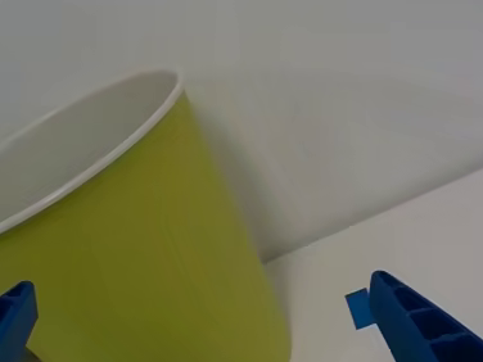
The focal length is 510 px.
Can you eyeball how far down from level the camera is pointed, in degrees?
27°

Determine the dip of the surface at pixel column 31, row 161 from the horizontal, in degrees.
74°

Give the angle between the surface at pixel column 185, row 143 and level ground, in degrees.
81°

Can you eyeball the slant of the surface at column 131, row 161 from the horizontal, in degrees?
77°

